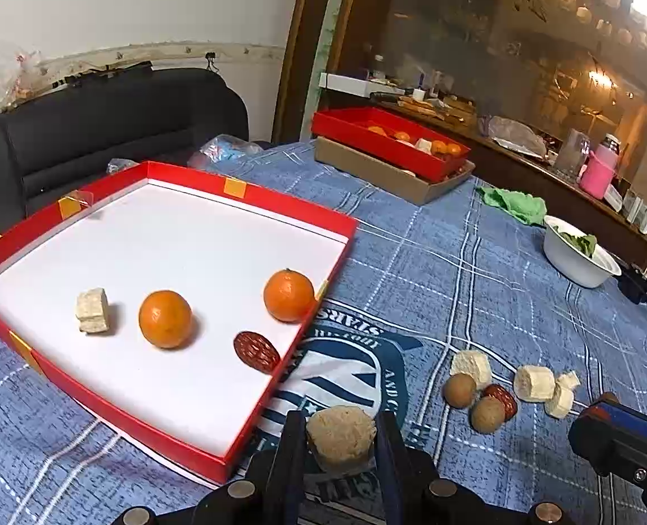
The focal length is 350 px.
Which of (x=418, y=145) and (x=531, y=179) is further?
(x=531, y=179)

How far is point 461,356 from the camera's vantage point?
213 mm

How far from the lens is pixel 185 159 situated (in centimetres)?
110.3

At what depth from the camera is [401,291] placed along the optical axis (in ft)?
0.97

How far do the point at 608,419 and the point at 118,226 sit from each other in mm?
373

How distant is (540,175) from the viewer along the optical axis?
2.521 ft

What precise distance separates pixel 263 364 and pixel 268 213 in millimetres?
198

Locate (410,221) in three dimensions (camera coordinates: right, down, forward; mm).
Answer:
(101, -50, 400)

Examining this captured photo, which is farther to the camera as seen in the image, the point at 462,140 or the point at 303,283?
the point at 462,140

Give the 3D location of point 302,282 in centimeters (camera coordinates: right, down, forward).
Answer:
(-1.3, 1.3, 22.2)

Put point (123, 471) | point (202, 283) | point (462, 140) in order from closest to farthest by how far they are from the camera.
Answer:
point (123, 471)
point (202, 283)
point (462, 140)

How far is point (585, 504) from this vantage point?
13.6cm

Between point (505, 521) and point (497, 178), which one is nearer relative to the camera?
point (505, 521)

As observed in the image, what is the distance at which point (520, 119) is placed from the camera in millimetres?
946

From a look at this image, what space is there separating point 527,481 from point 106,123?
1.24 meters

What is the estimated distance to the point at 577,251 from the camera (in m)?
0.38

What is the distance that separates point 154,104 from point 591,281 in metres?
1.26

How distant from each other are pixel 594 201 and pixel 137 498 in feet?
3.31

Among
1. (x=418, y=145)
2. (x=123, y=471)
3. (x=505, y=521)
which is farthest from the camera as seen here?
(x=418, y=145)

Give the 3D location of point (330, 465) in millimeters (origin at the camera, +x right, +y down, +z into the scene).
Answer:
(2, 66, 100)

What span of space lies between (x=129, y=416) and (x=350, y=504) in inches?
4.32

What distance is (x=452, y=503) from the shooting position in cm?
6.1

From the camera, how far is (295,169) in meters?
0.50
